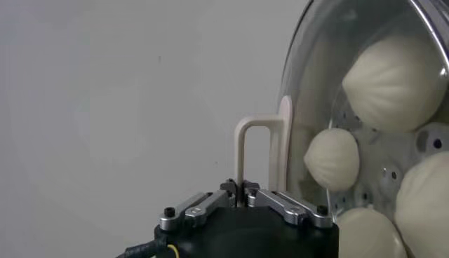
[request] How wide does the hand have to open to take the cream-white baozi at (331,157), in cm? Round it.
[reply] 6 cm.
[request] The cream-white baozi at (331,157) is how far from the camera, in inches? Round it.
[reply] 11 in.
